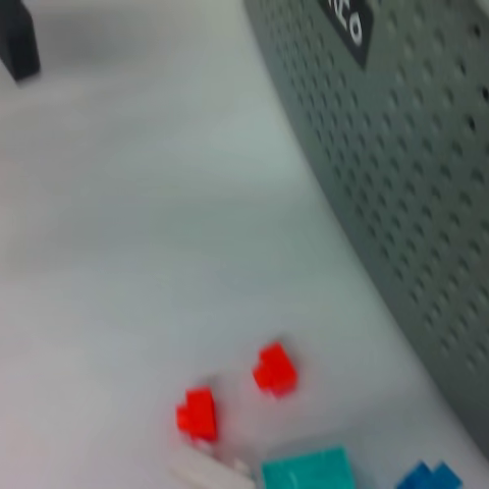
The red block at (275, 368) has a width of 1.7 cm.
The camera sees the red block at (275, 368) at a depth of 24.3 cm.
